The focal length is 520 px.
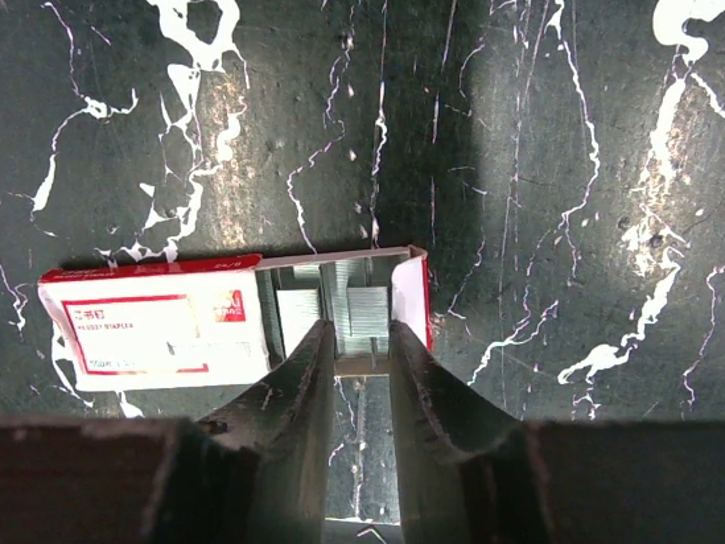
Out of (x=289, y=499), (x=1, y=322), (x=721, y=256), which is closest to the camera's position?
(x=289, y=499)

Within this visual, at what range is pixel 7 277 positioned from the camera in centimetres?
16.8

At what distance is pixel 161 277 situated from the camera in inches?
5.99

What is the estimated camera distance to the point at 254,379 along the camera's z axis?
0.535 ft

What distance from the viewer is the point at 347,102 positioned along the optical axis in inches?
5.52

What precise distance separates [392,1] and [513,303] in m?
0.092

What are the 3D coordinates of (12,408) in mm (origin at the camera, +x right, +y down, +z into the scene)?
(-128, 50, 189)

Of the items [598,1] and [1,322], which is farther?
[1,322]

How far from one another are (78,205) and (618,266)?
0.163 metres

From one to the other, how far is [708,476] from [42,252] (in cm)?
18.2

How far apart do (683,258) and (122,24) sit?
17.0 centimetres

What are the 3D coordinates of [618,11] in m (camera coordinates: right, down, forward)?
(0.064, -0.065, 0.127)

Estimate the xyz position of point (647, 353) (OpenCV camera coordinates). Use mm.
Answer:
(90, 26, 162)

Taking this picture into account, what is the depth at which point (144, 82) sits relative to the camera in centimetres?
14.2

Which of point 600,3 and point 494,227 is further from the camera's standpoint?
point 494,227

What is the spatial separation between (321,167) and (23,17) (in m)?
0.089

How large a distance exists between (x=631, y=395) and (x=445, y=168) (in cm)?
9.8

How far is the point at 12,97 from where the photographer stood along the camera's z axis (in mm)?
146

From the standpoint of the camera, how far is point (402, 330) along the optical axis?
0.137 m

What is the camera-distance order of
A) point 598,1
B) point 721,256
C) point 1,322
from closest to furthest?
point 598,1
point 721,256
point 1,322

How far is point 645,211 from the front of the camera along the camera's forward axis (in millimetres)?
145

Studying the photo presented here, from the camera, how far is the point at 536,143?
14.1cm

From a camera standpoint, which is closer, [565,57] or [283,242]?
[565,57]
